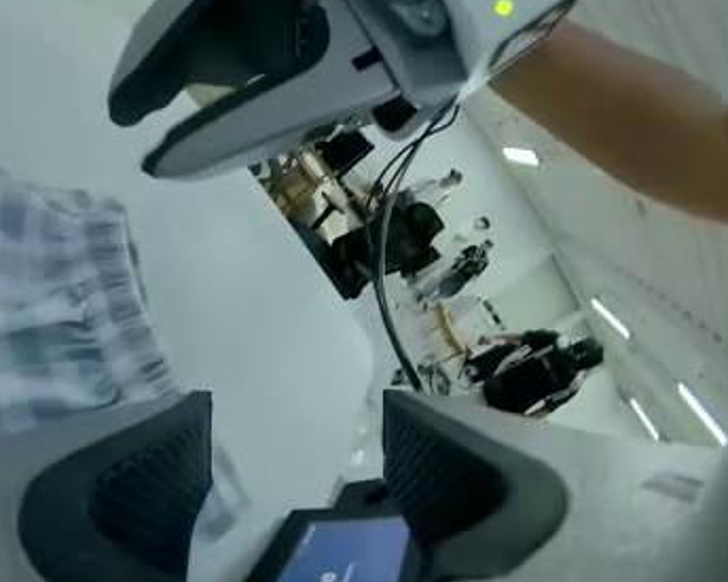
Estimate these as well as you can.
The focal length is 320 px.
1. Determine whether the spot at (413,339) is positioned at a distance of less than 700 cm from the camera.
yes
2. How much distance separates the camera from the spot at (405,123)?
14.5 cm
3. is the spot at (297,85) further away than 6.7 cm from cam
yes
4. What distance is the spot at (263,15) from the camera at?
11.1 cm
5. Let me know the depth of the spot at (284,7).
10.8 cm
